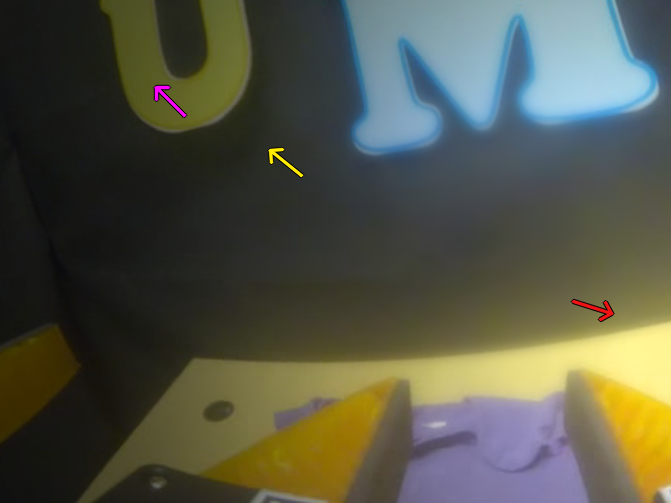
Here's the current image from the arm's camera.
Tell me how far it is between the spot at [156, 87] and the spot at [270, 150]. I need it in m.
0.215
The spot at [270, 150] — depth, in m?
0.654
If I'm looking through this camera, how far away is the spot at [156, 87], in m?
0.668
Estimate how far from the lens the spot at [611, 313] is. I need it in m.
0.612
